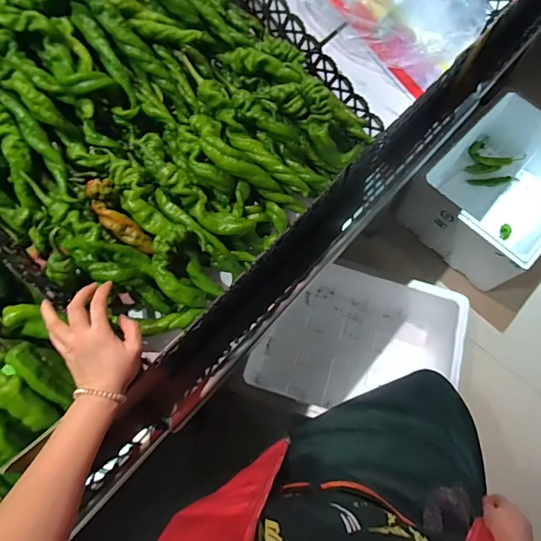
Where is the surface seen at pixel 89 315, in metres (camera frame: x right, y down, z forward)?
(-0.213, 0.049, 0.524)

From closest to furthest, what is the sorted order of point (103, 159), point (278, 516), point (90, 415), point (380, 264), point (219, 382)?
point (278, 516) < point (90, 415) < point (103, 159) < point (219, 382) < point (380, 264)

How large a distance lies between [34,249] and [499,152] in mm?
1601

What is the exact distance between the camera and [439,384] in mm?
742

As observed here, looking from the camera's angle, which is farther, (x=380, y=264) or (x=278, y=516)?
(x=380, y=264)

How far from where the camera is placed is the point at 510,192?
1476mm

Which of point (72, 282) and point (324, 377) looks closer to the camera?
point (72, 282)

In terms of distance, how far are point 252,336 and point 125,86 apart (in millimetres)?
424

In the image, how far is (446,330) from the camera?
1.30 m

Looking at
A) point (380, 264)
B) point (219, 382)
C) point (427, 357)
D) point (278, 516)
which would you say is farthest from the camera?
point (380, 264)

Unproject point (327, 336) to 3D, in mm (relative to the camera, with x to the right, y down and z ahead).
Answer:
(197, 211, 1364)

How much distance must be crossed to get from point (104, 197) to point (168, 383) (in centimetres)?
29.8

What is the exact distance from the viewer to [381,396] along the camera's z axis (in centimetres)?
72.3

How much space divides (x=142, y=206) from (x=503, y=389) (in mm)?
1291

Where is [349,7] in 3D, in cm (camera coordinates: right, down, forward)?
(15.4, -51.4, 72.4)

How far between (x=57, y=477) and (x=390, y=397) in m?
0.49

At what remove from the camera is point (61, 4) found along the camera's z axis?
0.56 m

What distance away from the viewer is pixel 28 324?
0.59 meters

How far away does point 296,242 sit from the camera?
2.348 feet

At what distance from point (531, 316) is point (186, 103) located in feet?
4.40

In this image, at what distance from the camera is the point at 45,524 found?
0.43 m

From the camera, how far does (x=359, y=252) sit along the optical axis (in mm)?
1461
